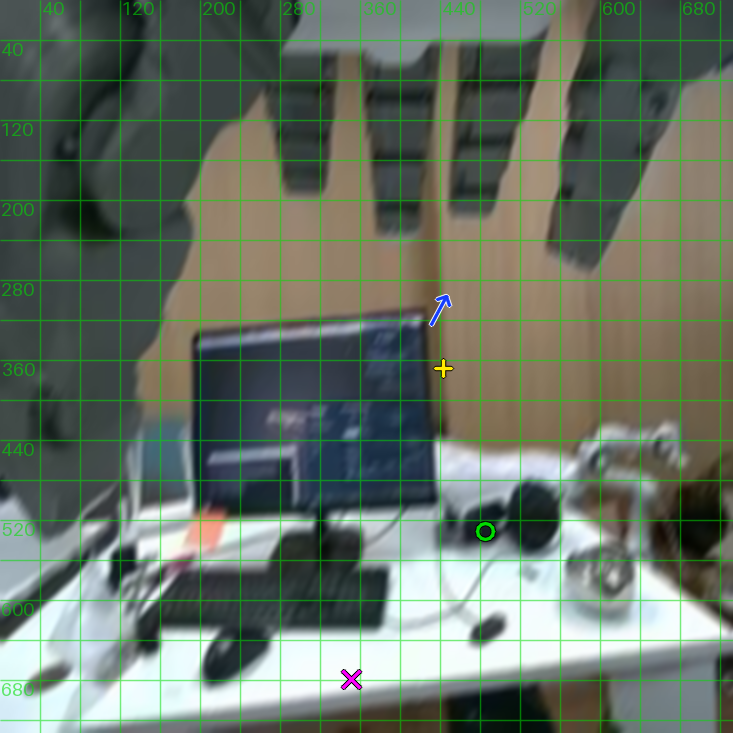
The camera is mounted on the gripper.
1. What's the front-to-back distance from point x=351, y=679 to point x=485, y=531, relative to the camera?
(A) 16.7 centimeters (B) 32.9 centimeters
B
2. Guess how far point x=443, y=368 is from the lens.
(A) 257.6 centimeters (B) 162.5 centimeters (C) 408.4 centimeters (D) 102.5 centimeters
A
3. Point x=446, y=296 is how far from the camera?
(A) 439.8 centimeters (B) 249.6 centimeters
B
